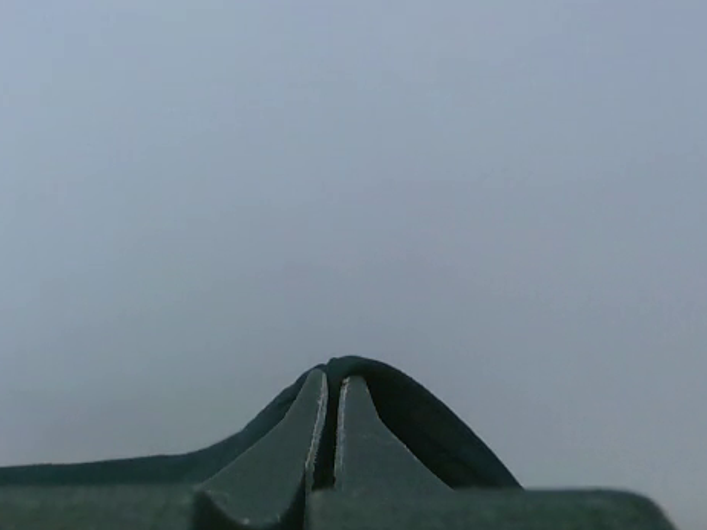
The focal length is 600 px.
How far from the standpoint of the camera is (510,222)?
12.76 inches

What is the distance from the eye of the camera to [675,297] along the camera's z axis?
321 mm

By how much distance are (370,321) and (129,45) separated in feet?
0.68

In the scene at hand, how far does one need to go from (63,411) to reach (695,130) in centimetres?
47.7

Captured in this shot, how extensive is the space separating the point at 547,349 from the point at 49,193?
1.065ft

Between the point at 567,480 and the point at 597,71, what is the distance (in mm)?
261

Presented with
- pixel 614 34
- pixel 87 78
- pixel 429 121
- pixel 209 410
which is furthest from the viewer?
pixel 209 410

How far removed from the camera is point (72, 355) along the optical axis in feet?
1.47

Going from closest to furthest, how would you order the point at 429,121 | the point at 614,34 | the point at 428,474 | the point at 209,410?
1. the point at 428,474
2. the point at 614,34
3. the point at 429,121
4. the point at 209,410

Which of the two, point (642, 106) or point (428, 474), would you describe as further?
point (642, 106)

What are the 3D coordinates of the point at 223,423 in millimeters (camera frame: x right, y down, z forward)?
(-97, 119, 442)

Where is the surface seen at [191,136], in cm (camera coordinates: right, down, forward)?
(-9.1, -7.2, 34.4)

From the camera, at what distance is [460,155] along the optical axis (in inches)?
12.38

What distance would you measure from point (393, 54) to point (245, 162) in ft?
0.34

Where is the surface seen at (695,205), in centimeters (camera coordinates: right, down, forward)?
(17.1, -3.0, 29.8)

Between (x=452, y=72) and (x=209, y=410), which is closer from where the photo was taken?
(x=452, y=72)

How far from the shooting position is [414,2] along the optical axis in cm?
28.9

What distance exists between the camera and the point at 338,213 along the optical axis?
34.5cm

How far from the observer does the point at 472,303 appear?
35.0 centimetres

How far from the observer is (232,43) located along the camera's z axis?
12.45 inches

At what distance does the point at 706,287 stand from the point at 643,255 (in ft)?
0.12

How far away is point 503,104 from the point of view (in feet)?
0.98
